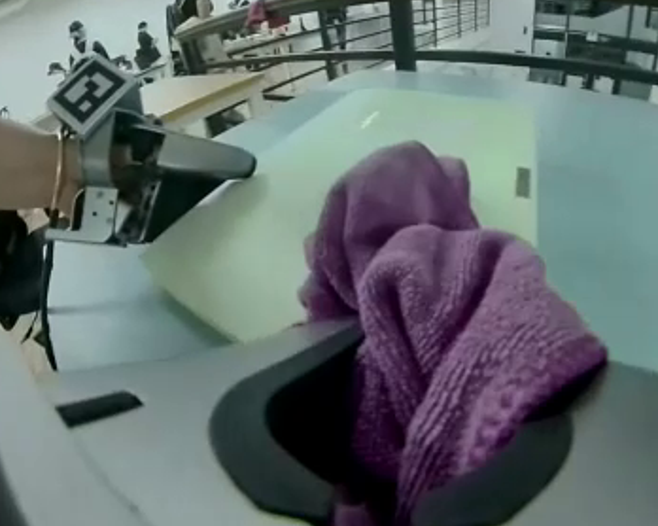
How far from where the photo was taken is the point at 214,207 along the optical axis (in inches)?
8.59

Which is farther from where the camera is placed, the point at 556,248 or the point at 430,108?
the point at 430,108

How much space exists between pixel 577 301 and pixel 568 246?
0.05 m

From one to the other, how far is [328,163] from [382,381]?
6.63 inches

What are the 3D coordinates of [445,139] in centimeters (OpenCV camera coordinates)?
(9.2, -9.7, 19.9)

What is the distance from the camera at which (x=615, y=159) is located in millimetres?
221

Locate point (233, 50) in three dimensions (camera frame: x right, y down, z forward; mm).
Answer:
(-748, -1405, 1627)

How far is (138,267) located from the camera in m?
0.29

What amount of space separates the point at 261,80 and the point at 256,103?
0.09 m

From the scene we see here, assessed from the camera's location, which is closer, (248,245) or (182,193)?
(248,245)

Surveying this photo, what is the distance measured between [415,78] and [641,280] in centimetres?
61.8

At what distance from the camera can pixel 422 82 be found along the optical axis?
52.4 cm

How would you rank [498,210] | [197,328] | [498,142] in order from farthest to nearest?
[197,328], [498,142], [498,210]

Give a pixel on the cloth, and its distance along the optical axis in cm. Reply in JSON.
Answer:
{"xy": [433, 303], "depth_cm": 8.4}

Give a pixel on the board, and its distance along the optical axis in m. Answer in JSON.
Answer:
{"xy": [261, 227], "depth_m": 0.189}

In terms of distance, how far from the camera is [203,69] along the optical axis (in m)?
1.51

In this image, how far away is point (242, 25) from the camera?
0.97m

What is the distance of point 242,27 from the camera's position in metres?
0.98

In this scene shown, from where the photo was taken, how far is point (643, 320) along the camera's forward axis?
127 millimetres
